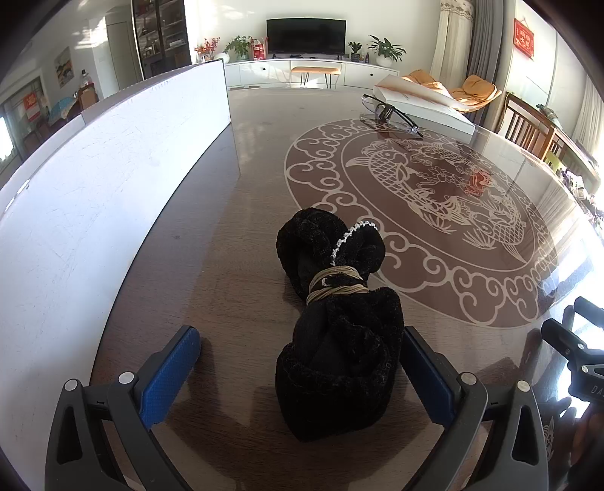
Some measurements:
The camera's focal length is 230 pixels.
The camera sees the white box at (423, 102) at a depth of 12.5 in.
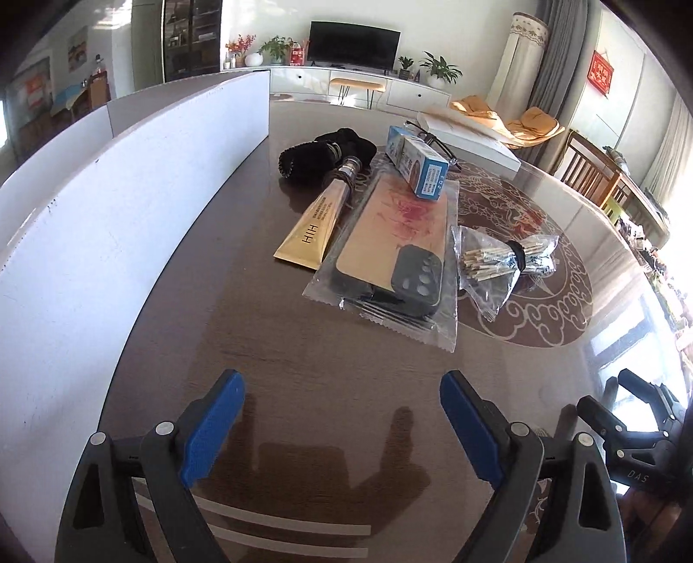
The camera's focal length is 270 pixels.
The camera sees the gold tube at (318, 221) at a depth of 7.5 in.
